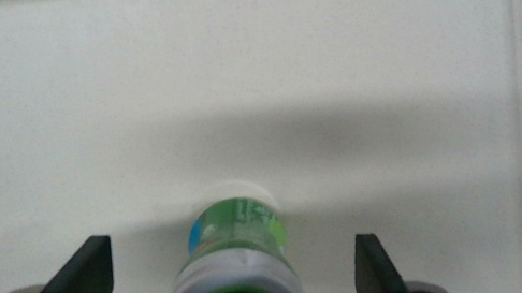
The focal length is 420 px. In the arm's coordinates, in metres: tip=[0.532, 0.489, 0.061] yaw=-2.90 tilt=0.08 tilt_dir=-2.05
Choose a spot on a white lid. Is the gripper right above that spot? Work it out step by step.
White lid: at (236, 290)
Where the gripper would land: (235, 238)
Error right in the image ~ 0.000 m
Error up in the image ~ -0.011 m
Image right, in the arm's axes = (cos(yaw), sin(yaw)) = (cos(-2.90), sin(-2.90)) = (-0.971, -0.239)
Image up, in the arm's axes = (-sin(yaw), cos(yaw)) = (0.239, -0.971)
Move = error right * image right + error up * image up = 0.000 * (-0.971, -0.239) + (-0.011) * (0.239, -0.971) = (-0.003, 0.011) m
Goal = tip + move = (0.532, 0.489) + (-0.003, 0.011) = (0.529, 0.500) m
Distance to move = sqrt((-0.003)**2 + 0.011**2) = 0.011 m
Lined up (within 0.02 m)? 0.011 < 0.02, so yes
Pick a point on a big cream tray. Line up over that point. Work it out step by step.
Big cream tray: at (429, 53)
Where the gripper would land: (235, 238)
Error right in the image ~ 0.105 m
Error up in the image ~ 0.069 m
Image right, in the arm's axes = (cos(yaw), sin(yaw)) = (cos(-2.90), sin(-2.90)) = (-0.971, -0.239)
Image up, in the arm's axes = (-sin(yaw), cos(yaw)) = (0.239, -0.971)
Move = error right * image right + error up * image up = 0.105 * (-0.971, -0.239) + 0.069 * (0.239, -0.971) = (-0.085, -0.092) m
Goal = tip + move = (0.532, 0.489) + (-0.085, -0.092) = (0.447, 0.397) m
Distance to move = sqrt((-0.085)**2 + (-0.092)**2) = 0.125 m
Lined up to begin with (within 0.02 m)? 0.125 >= 0.02, so no
